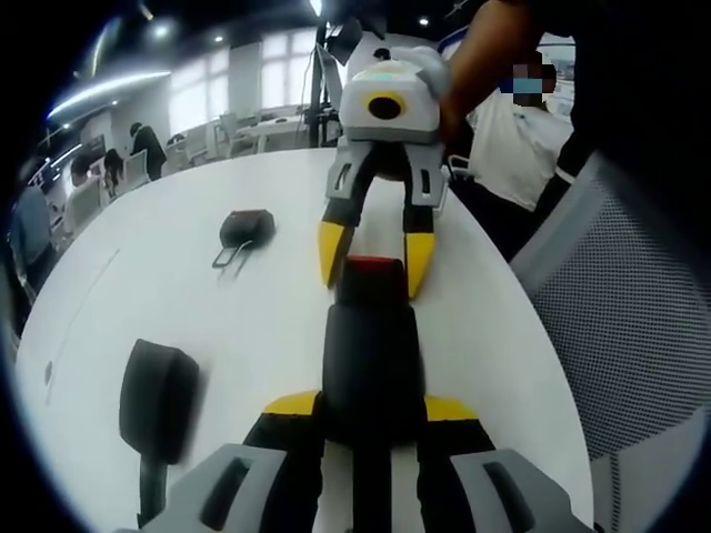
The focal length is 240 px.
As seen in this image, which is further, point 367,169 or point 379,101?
point 367,169

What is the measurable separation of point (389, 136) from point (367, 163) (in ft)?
0.105

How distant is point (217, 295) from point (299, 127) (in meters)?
2.078

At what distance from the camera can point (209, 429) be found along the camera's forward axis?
0.317 ft

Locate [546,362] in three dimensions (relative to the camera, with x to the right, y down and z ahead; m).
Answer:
(0.143, 0.060, 0.139)

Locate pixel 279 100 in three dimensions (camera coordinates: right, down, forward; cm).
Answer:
(-155.2, -336.8, 307.2)

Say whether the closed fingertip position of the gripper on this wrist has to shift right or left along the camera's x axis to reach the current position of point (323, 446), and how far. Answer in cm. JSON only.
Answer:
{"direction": "left", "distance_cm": 2.3}

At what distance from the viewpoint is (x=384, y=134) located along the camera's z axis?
0.166 metres

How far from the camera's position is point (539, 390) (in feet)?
0.405

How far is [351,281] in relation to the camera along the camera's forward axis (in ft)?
0.509

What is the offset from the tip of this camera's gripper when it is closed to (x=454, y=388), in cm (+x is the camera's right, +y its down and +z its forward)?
(5.2, 0.4, 1.4)

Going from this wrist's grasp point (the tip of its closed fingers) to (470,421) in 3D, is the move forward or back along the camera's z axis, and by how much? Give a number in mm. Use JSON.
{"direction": "back", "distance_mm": 39}

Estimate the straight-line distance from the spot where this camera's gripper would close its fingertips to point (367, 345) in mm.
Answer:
29

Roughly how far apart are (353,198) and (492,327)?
15.2cm

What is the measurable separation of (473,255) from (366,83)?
0.195m

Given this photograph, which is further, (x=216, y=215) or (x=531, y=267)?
(x=216, y=215)

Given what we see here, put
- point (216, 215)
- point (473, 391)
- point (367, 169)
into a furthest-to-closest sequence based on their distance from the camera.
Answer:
1. point (216, 215)
2. point (367, 169)
3. point (473, 391)

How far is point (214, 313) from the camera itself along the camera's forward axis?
0.158 meters

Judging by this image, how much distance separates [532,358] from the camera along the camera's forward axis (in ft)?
0.471

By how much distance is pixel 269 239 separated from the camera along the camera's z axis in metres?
0.233

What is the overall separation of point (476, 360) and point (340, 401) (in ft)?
0.328

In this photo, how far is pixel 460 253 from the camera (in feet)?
0.763

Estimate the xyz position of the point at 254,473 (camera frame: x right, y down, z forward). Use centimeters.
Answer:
(-3.2, 5.4, 4.7)

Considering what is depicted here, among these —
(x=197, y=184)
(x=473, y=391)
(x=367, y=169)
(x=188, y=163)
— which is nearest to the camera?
(x=473, y=391)

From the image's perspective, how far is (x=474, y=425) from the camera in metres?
0.073

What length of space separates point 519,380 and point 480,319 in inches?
2.31

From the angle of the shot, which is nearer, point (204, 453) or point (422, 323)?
point (204, 453)
